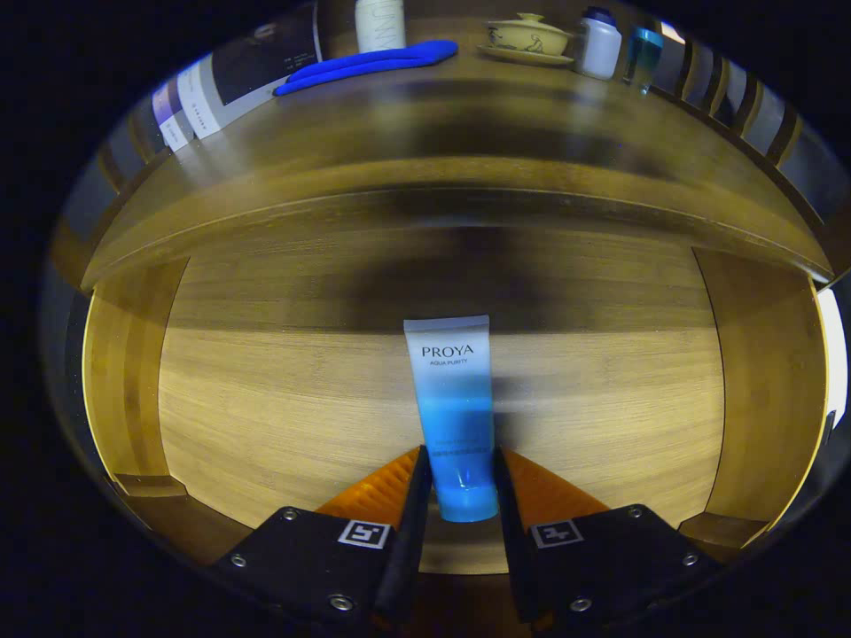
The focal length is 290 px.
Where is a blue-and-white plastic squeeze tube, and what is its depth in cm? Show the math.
Pixel: (453, 408)
Edge pixels: (421, 422), (493, 417)
Apparent span = √((493 − 421)² + (422 − 417)²) = 72 px
True span ≈ 3.0 cm
Depth = focal length × true span ÷ apparent span = 290 × 3.0 ÷ 72 = 12.1 cm
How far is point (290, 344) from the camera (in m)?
0.166
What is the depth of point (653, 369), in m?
0.157
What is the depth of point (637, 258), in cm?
18.3
